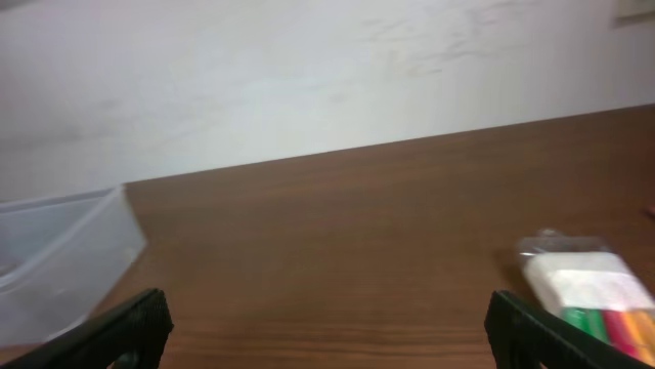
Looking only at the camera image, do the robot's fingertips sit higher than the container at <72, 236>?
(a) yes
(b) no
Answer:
(b) no
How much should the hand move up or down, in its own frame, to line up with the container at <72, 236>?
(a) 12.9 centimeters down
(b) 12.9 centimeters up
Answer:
(a) 12.9 centimeters down
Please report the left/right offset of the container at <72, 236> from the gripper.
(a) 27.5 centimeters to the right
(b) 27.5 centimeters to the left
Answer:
(b) 27.5 centimeters to the left
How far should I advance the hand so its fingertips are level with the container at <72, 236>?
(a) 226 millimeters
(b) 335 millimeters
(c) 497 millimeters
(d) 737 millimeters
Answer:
(a) 226 millimeters
